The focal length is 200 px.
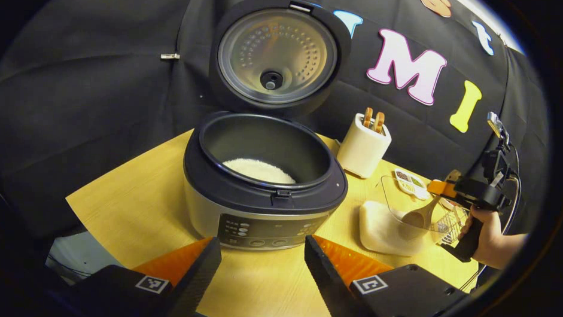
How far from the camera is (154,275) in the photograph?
6.9 cm

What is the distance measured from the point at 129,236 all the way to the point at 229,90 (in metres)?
0.333

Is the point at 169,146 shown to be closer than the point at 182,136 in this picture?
Yes

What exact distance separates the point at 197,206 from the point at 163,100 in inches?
34.10

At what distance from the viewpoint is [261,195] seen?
0.195 m

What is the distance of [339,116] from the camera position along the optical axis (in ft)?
2.530

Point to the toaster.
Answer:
(364, 145)

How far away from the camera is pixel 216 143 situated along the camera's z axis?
0.306 meters

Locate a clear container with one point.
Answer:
(395, 220)

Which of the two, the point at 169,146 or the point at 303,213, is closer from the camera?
the point at 303,213

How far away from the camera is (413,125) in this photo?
701 mm

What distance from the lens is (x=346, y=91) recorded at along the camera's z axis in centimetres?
71.5

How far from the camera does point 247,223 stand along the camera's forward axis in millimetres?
192

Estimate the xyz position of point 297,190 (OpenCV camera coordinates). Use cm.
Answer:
(1.8, 4.1, 21.2)

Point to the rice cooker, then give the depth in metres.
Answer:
(263,197), 0.194 metres

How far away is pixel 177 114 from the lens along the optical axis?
2.845 feet

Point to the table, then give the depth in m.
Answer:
[131, 215], 0.240 m

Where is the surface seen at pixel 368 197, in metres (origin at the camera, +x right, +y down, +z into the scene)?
(0.246, 0.123, 0.490)

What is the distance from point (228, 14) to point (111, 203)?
0.414 m

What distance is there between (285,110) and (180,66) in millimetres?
763

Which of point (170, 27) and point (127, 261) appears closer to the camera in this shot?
point (127, 261)
